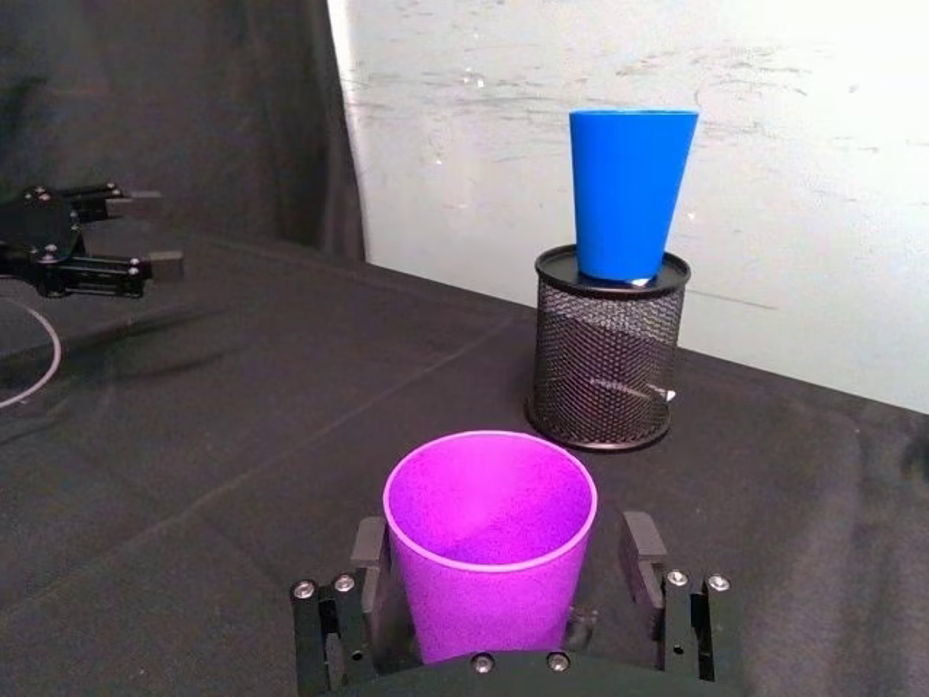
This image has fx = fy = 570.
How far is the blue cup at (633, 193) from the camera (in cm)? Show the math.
Actual size ~ 8.3 cm
Edge pixels: (633, 111), (633, 279)
Size in the image = 279 - 111 = 168 px
Distance from the camera = focal length * actual size / size in the image = 570 * 8.3 / 168 = 28.2 cm
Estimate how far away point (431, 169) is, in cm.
91.8
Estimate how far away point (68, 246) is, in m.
0.331
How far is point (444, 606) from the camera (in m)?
0.152
